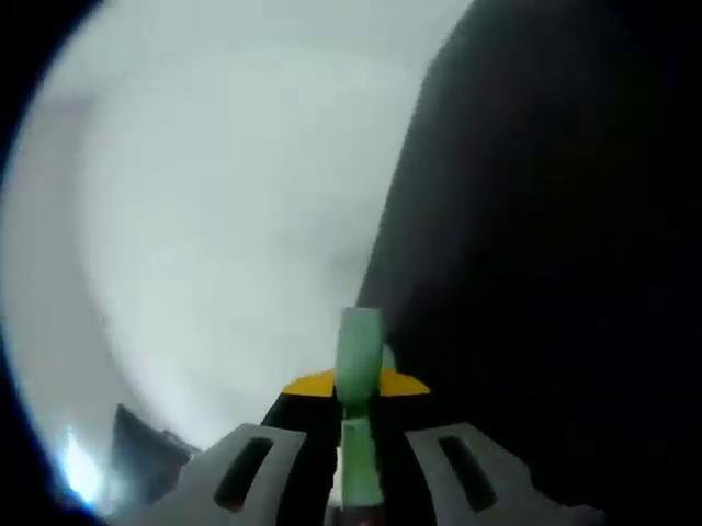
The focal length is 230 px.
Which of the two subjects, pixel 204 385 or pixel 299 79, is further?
pixel 204 385

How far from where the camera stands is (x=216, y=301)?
26.32 inches

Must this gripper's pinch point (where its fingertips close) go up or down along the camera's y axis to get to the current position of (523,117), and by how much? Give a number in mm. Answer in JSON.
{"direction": "up", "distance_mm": 127}

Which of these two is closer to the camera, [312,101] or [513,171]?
[513,171]

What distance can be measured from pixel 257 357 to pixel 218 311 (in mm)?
221

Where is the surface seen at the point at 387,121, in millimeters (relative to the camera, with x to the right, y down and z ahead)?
(79, -336, 468)

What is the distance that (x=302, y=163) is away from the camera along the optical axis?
51.2cm

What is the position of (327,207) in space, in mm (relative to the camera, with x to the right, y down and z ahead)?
(-65, -138, 552)

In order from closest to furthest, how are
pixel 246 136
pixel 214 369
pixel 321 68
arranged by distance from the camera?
pixel 321 68, pixel 246 136, pixel 214 369

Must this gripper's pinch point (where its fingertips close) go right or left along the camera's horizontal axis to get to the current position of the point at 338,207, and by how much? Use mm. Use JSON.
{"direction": "left", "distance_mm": 49}

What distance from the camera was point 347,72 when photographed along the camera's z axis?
16.41 inches

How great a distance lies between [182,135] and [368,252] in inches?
25.87

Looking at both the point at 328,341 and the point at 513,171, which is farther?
the point at 328,341

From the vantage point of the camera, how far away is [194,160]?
19.66 inches

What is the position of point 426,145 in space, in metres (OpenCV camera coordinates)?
(0.094, -0.155, 0.264)

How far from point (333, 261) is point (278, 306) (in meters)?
0.227

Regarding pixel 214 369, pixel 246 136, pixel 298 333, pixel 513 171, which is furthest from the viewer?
pixel 214 369

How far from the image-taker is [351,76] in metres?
0.421

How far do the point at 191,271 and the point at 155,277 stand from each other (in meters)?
0.230

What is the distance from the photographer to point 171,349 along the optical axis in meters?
0.788

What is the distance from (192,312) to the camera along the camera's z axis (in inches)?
27.33

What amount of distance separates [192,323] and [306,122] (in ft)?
2.622

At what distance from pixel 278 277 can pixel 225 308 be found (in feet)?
0.799

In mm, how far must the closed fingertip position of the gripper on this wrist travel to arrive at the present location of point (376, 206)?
465

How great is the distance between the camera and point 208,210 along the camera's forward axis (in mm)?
557

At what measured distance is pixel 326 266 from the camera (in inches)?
24.00

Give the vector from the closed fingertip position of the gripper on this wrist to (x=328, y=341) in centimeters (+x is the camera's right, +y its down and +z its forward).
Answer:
(-9.2, 18.9, 57.7)
